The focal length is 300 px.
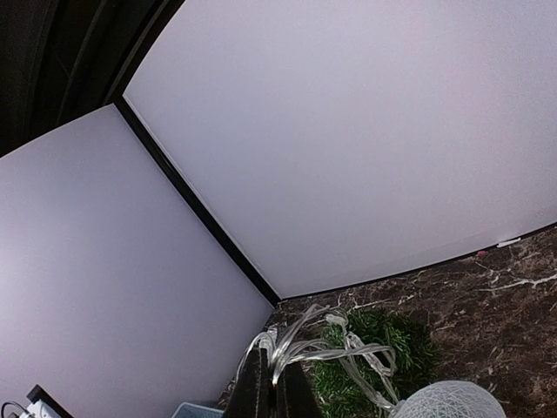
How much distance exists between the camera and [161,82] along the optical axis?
0.814 metres

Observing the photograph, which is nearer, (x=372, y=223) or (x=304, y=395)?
(x=304, y=395)

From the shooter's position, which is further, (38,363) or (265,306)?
(265,306)

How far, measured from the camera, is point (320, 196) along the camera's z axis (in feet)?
2.569

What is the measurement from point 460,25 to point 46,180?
105.1 cm

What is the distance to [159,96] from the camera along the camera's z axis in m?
0.847

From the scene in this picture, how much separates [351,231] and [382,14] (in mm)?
548

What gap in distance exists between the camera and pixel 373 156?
0.655 m

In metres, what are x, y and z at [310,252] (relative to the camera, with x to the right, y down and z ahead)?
(0.122, 0.132, 0.907)

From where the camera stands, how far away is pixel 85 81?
2660 mm

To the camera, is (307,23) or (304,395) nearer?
(304,395)

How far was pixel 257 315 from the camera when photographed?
103.8 centimetres

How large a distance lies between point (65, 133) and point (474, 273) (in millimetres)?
1170

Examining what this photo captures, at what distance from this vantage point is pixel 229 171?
2.889ft

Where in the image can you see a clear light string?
[326, 349]

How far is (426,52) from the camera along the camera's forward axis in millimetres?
480

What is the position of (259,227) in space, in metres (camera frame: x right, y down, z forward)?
(-0.034, 0.057, 0.950)

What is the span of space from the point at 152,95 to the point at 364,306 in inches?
35.21
